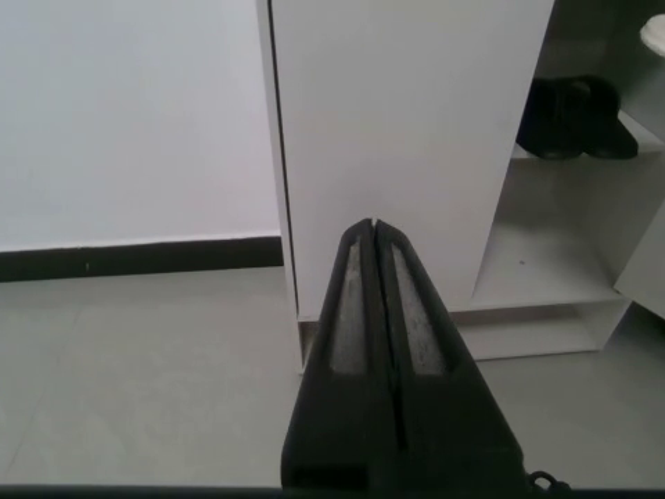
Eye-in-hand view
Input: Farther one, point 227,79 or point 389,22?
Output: point 227,79
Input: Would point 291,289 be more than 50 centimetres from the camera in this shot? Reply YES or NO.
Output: YES.
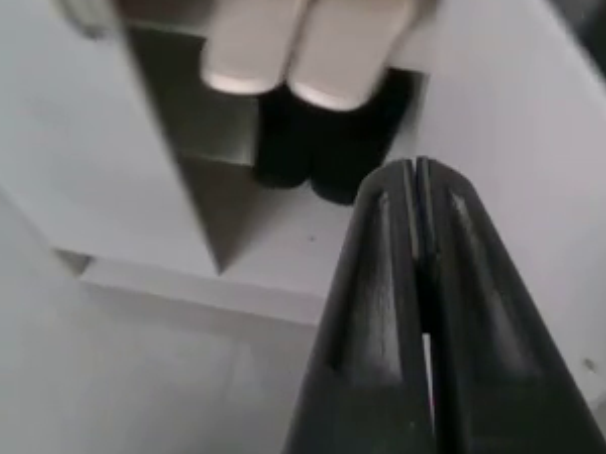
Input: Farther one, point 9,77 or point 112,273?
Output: point 112,273
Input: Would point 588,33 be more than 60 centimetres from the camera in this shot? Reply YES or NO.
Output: YES.
